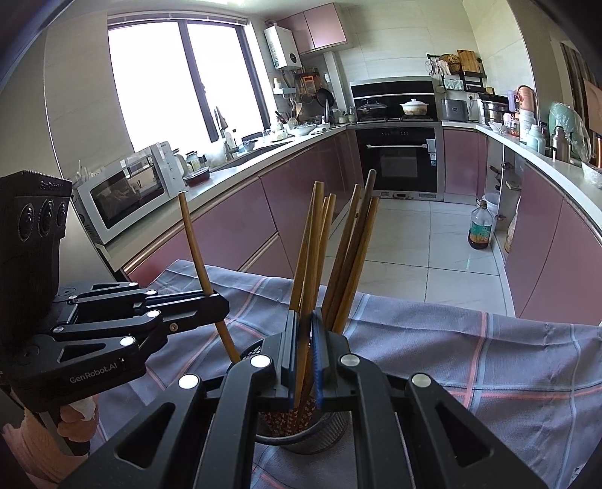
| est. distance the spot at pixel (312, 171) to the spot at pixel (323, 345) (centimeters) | 151 |
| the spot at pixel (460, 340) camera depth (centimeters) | 20 |
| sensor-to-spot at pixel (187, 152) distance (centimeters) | 132 |
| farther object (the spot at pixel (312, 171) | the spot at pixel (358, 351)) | spot at pixel (312, 171) |
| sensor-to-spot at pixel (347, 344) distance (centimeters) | 9 |
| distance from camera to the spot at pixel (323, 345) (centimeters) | 9 |
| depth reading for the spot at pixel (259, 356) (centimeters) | 8 |
